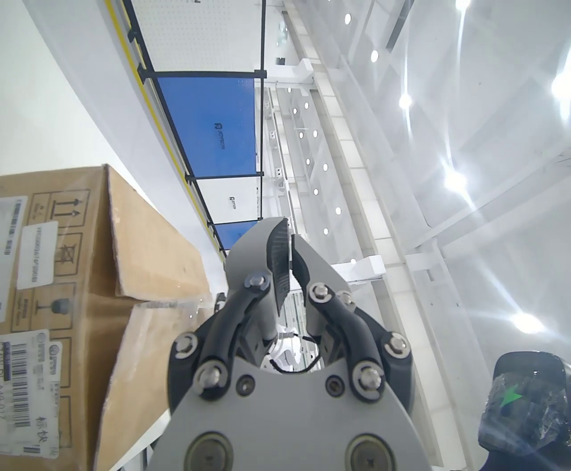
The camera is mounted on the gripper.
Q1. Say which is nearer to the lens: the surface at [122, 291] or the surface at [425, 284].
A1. the surface at [122, 291]

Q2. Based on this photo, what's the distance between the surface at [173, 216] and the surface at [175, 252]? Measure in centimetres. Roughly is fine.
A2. 250 cm

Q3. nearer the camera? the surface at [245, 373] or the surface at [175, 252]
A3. the surface at [245, 373]

